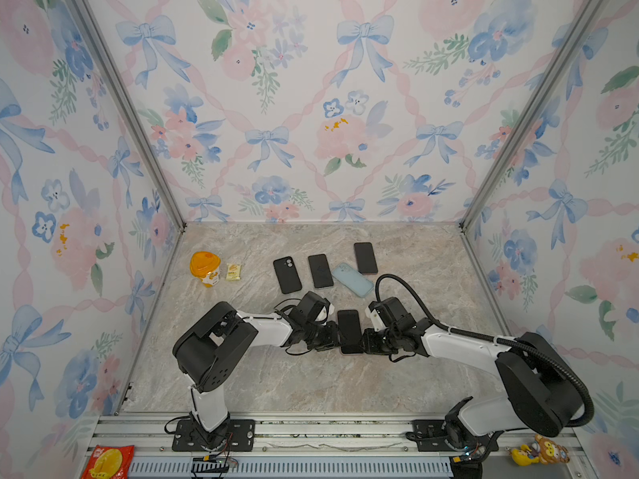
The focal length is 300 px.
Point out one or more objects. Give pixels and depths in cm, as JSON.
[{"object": "small yellow snack packet", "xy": [233, 270], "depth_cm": 106.9}, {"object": "aluminium rail frame", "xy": [381, 446], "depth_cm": 74.6}, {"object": "black phone", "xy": [321, 274], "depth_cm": 109.1}, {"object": "black phone", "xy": [366, 264], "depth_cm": 109.7}]
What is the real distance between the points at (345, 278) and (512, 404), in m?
0.64
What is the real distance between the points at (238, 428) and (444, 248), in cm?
94.5
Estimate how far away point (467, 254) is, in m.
1.16
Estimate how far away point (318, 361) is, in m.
0.88
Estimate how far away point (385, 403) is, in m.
0.81
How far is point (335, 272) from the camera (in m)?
1.08
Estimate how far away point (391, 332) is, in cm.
76.2
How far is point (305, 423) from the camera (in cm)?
78.9
